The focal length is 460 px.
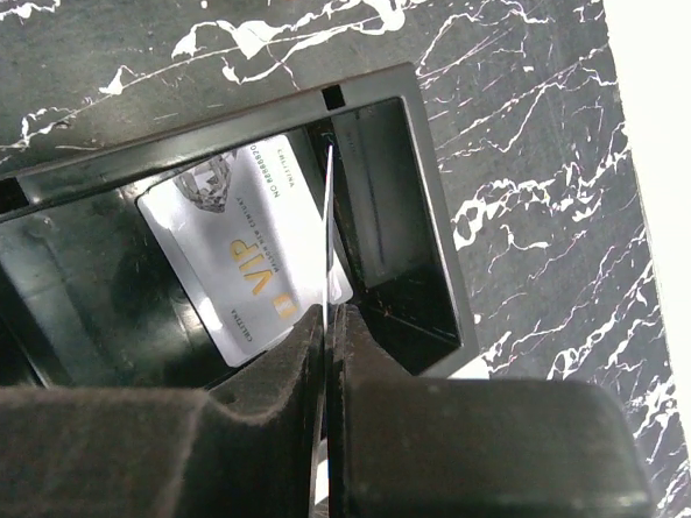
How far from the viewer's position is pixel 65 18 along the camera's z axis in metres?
0.17

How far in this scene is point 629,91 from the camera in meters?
0.34

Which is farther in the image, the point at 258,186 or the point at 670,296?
the point at 670,296

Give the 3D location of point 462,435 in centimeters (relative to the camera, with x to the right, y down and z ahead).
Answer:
(0.8, 1.2, 3.1)

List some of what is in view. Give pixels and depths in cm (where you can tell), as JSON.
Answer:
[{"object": "black tray", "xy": [381, 91], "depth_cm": 14.7}, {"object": "thin credit card", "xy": [330, 213]}, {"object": "silver credit card marked VIP", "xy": [231, 248], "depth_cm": 20.0}]

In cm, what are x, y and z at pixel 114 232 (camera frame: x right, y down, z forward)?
(-9.1, -1.1, 18.2)

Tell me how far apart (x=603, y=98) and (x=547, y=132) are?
66mm

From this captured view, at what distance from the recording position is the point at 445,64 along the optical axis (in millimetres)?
255

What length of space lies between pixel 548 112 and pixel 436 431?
320mm

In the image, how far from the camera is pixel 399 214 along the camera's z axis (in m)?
0.18

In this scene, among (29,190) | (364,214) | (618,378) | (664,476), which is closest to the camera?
(29,190)

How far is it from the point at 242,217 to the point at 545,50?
0.753 feet

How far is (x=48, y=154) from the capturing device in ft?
0.57

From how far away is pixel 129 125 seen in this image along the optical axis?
0.606ft

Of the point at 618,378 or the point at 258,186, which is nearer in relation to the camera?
the point at 258,186

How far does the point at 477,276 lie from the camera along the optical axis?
29.3 centimetres

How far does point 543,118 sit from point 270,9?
19.2 cm

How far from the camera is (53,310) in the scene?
0.18m
